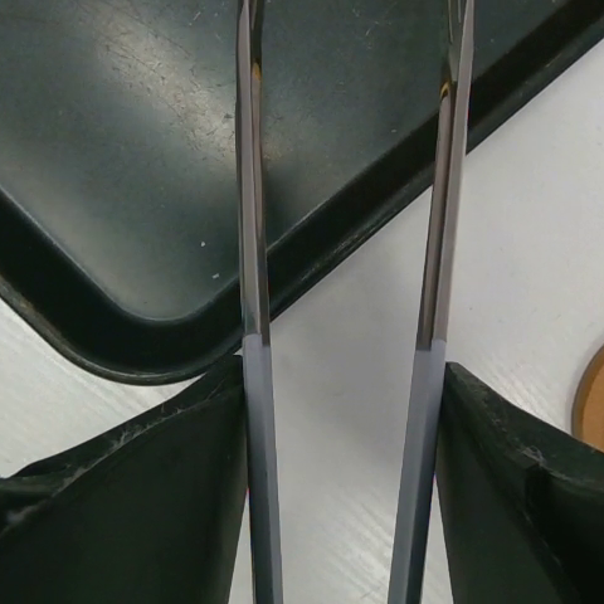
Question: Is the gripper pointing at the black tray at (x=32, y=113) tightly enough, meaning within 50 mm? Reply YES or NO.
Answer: NO

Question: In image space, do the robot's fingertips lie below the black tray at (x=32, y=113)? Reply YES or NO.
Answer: YES

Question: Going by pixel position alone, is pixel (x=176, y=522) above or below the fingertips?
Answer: below

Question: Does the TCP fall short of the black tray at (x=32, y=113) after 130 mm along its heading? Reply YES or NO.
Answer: NO

